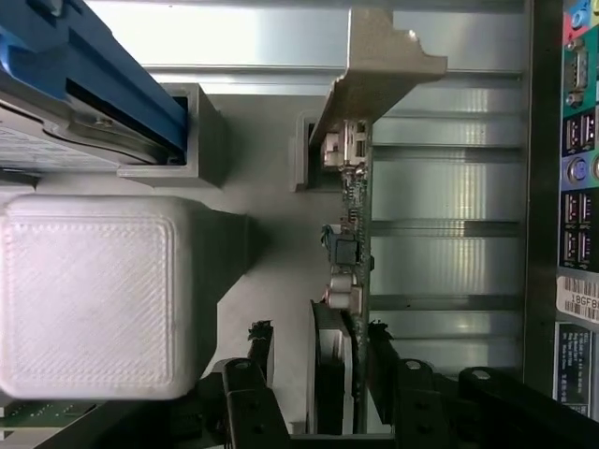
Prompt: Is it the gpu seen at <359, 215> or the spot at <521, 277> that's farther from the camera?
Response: The spot at <521, 277>, I'd say.

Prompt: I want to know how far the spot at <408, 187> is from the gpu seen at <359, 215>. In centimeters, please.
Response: That's roughly 9.0cm.

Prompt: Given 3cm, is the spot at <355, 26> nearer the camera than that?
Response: No

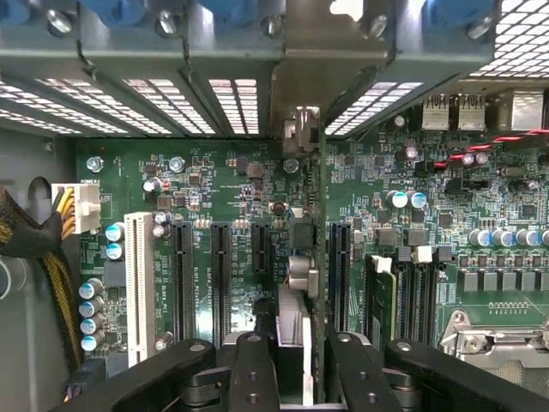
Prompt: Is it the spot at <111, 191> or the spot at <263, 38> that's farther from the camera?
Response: The spot at <111, 191>, I'd say.

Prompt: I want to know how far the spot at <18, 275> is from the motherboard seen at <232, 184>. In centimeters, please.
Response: That's roughly 9.8cm.

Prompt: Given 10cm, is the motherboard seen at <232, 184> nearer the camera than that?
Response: No

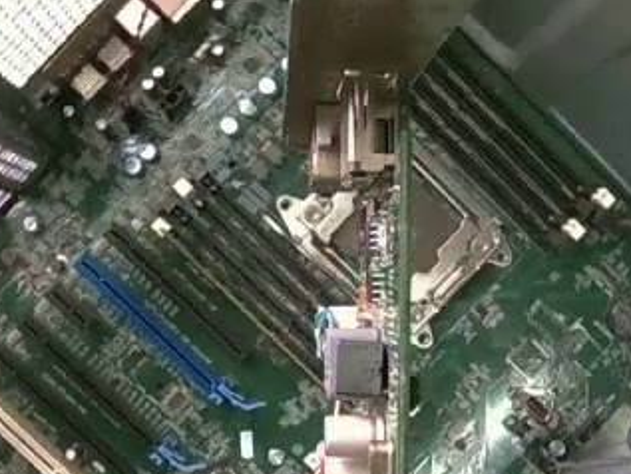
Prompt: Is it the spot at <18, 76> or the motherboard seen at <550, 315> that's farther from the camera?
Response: The motherboard seen at <550, 315>, I'd say.

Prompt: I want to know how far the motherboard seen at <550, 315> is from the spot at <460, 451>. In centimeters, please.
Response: That's roughly 8.0cm.

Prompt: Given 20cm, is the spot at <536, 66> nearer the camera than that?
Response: No

